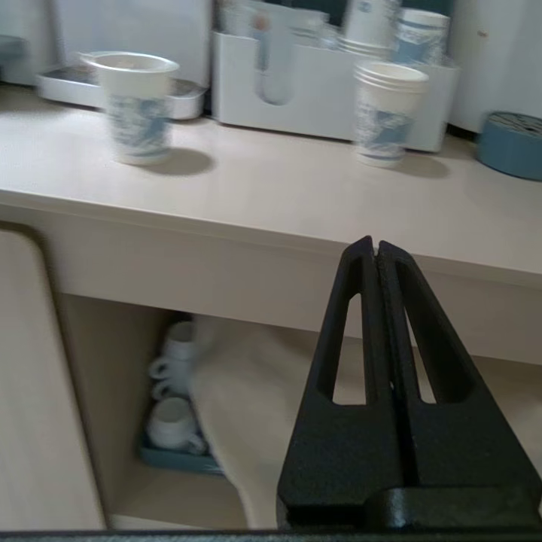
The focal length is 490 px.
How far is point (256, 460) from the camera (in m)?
0.687
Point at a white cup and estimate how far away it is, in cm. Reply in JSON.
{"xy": [173, 426], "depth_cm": 72.1}
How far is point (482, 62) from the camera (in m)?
0.639
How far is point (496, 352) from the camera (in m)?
0.463
